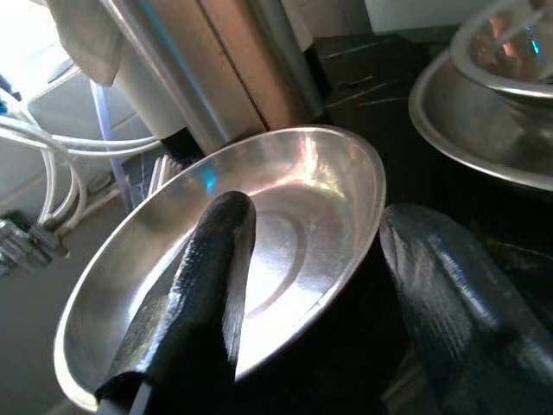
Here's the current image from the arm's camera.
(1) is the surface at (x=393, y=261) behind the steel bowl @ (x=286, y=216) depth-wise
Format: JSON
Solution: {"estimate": false}
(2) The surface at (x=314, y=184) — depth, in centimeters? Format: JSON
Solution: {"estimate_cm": 21.9}
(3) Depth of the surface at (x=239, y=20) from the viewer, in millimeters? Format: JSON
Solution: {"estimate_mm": 238}
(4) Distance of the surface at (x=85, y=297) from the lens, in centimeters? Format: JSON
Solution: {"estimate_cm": 20.9}
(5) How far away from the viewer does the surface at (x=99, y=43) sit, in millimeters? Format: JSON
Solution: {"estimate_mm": 311}
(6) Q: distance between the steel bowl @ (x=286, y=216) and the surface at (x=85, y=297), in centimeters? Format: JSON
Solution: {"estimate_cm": 13.1}
